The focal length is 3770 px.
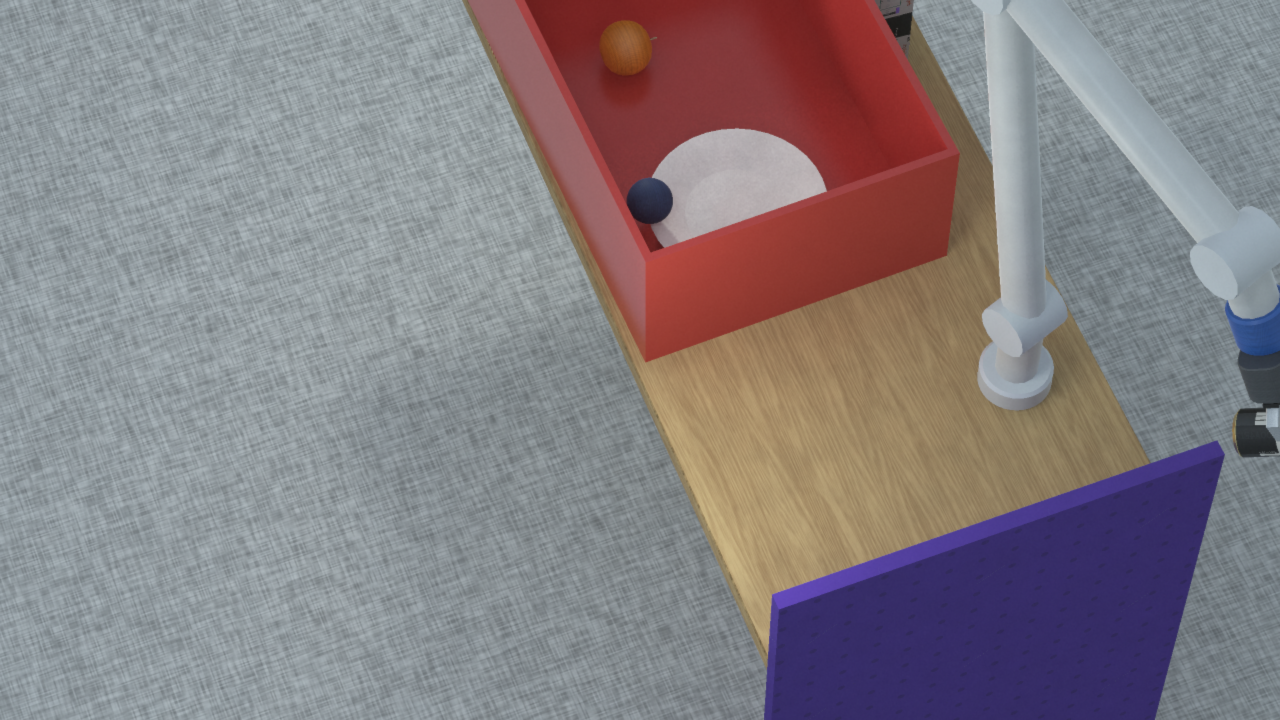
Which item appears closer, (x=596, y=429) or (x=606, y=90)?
(x=606, y=90)

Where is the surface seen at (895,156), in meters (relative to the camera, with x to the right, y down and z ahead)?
(0.315, -0.251, 4.639)

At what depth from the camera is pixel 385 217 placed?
5423 mm

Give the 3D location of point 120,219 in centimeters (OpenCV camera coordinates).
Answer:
(-74.8, -20.2, 542.1)

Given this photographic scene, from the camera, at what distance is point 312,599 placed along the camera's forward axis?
16.722 feet

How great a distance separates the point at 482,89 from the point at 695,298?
117.3cm

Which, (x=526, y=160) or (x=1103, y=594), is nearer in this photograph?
(x=1103, y=594)

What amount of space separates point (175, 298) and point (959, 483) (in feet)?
4.583

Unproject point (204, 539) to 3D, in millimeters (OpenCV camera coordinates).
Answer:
(-595, 245, 5145)

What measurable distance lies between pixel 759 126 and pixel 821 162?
0.094m

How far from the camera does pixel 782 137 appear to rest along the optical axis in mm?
4701

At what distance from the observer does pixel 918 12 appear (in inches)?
221.14

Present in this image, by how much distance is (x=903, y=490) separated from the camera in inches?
174.74

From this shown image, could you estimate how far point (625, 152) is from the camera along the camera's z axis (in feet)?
15.382

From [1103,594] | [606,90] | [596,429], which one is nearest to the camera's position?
[1103,594]

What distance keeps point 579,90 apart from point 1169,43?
1.217 metres

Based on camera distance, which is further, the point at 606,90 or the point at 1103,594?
the point at 606,90

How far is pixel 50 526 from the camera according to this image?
5.156 meters

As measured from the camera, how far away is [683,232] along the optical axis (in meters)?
4.617

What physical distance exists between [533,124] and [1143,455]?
0.864m

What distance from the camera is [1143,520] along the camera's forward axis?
429.5 centimetres

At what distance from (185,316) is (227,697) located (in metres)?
0.608

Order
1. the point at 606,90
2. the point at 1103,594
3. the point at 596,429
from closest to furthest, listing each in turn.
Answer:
the point at 1103,594 → the point at 606,90 → the point at 596,429
